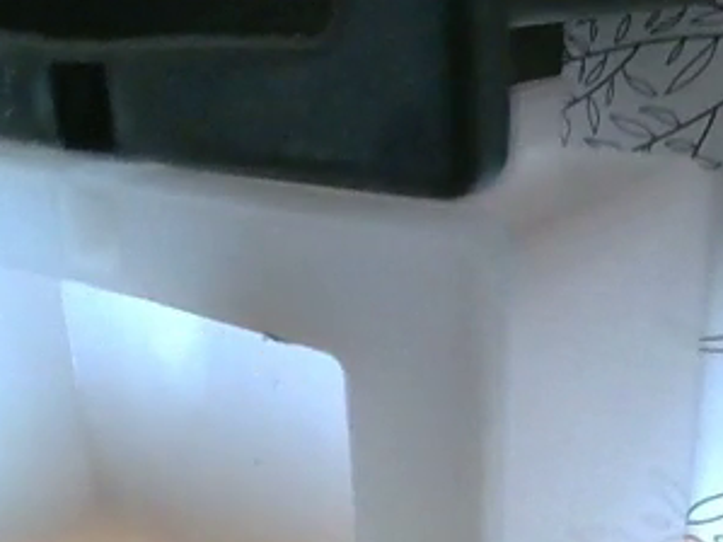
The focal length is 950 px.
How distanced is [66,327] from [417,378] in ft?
0.48

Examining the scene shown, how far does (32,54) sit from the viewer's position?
0.261ft

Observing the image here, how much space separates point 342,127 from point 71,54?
2.7 cm

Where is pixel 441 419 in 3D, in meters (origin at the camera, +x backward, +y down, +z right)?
(-0.066, 0.010, 0.006)

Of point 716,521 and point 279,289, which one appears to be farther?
point 716,521

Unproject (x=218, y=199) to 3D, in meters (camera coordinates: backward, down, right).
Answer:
(-0.069, -0.005, -0.010)

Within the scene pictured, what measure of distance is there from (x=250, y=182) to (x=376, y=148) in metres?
0.01

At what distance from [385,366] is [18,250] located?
0.04 m

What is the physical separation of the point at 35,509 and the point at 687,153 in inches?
5.86

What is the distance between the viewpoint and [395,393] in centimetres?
6.6

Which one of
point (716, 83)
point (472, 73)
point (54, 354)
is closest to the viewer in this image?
point (472, 73)

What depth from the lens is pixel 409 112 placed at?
0.198 feet

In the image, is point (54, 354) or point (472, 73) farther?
point (54, 354)

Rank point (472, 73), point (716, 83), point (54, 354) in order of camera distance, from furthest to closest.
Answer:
point (54, 354)
point (716, 83)
point (472, 73)

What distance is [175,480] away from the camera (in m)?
0.21

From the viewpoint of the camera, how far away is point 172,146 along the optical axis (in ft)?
0.24

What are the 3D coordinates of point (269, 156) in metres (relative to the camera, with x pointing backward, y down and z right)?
(-0.067, -0.008, -0.006)

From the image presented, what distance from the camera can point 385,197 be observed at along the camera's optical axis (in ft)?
0.21

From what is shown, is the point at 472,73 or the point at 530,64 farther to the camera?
the point at 530,64

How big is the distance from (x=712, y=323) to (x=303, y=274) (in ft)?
0.27

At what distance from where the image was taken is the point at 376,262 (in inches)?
2.50

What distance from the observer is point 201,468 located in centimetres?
20.5

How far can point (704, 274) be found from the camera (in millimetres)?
126
